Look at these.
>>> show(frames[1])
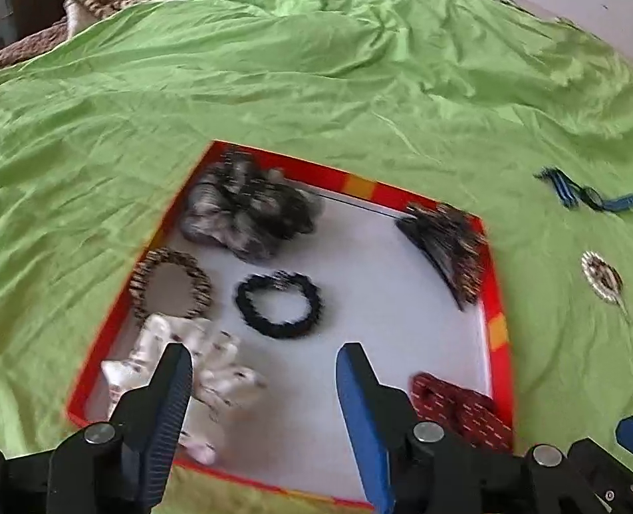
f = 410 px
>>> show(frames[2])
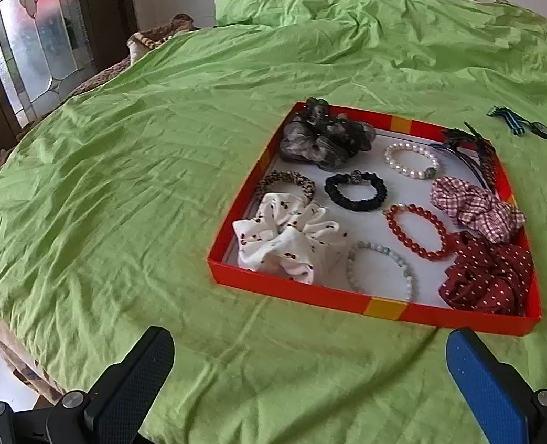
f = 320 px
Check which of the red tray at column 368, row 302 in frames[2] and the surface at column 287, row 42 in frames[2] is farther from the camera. the surface at column 287, row 42 in frames[2]
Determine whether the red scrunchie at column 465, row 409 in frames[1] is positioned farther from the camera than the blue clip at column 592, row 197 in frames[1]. no
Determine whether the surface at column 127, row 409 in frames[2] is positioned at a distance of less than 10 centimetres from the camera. yes
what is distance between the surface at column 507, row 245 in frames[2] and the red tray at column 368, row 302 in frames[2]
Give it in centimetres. approx. 13.6 centimetres
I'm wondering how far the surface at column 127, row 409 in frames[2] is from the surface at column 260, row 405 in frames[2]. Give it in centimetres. approx. 13.3 centimetres
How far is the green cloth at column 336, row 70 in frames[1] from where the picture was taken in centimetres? approx. 55.1 centimetres
